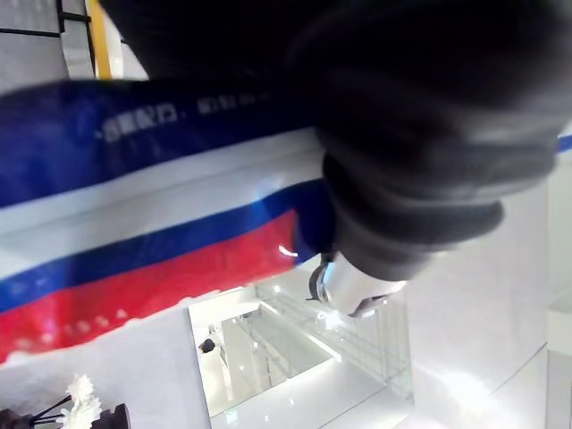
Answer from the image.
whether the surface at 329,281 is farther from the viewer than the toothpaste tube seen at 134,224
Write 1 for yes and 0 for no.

1

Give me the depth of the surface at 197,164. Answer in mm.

around 62 millimeters

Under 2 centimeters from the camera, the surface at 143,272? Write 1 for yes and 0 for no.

0

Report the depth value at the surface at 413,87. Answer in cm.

around 5.0 centimeters

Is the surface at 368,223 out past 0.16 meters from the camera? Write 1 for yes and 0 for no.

0

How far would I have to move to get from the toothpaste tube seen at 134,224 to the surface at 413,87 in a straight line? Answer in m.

around 0.062 meters

